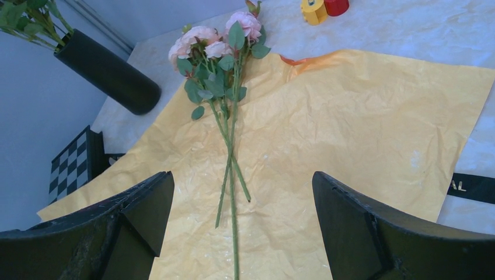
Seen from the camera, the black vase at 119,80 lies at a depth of 553 millimetres.
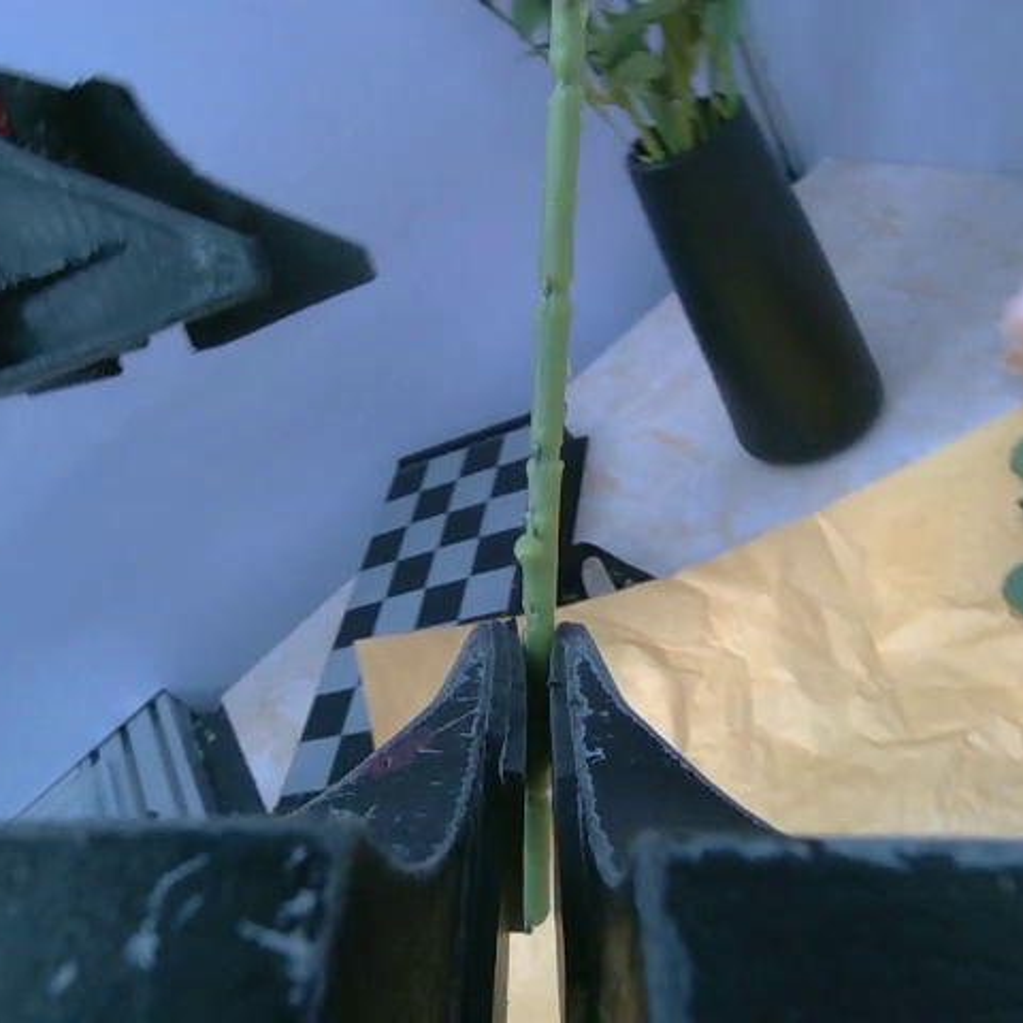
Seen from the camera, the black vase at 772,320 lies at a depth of 516 millimetres.
